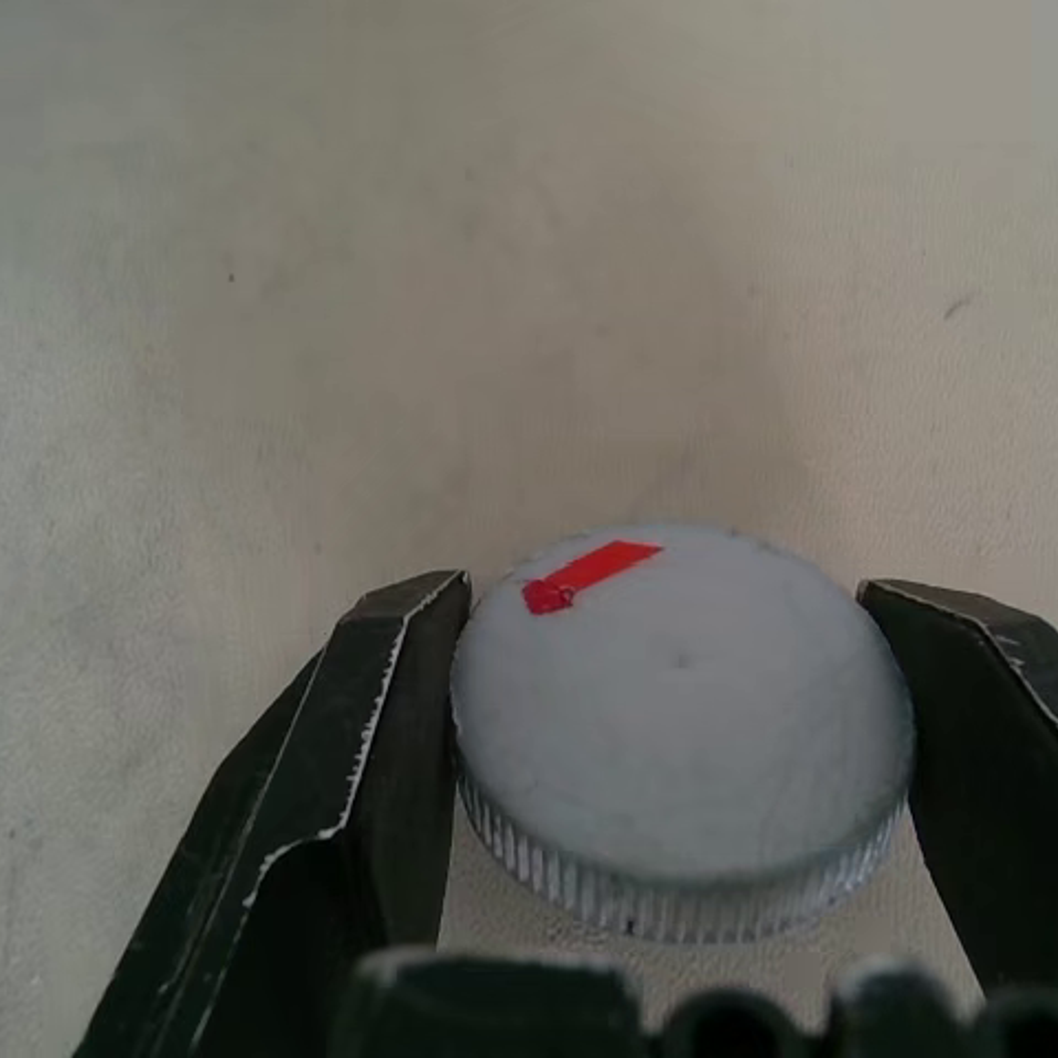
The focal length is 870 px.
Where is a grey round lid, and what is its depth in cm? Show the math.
Location: (684, 710)
Edges: (459, 732), (911, 732)
Apparent size = 911 - 459 = 452 px
Actual size ≈ 4.3 cm
Distance = focal length * actual size / apparent size = 870 * 4.3 / 452 = 8.3 cm
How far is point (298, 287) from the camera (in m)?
0.132
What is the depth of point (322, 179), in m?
0.141
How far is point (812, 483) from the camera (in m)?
0.125
